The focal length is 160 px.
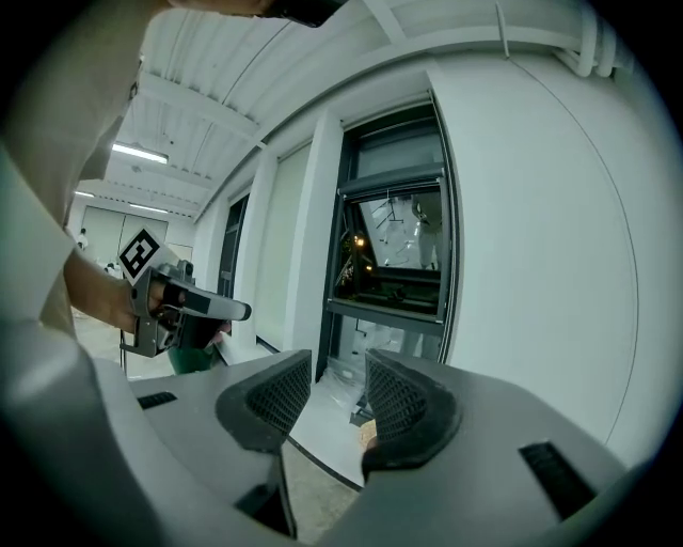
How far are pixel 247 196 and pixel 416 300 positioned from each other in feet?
9.254

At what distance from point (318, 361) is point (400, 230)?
1.294 meters

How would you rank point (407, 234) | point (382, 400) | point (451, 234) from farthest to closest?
point (407, 234) → point (451, 234) → point (382, 400)

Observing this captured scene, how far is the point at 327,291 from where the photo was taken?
1.130 metres

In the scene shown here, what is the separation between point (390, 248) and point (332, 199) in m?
0.711

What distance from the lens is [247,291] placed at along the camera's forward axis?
1593mm

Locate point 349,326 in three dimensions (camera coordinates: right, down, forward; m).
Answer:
(0.083, 0.413, 1.216)

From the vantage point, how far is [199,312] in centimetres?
16.1

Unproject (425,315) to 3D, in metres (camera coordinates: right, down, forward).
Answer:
(0.466, 0.230, 0.796)

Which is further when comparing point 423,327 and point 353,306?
point 353,306

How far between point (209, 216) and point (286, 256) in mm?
3344

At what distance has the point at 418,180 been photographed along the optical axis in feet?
2.713

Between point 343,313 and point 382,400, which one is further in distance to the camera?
point 343,313

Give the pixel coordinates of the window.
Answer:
[395,231]

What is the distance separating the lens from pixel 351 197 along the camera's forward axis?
113.6cm

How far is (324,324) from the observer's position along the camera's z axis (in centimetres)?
112.6

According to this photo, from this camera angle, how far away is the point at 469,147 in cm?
45.2

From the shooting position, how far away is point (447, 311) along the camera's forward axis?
0.680 meters
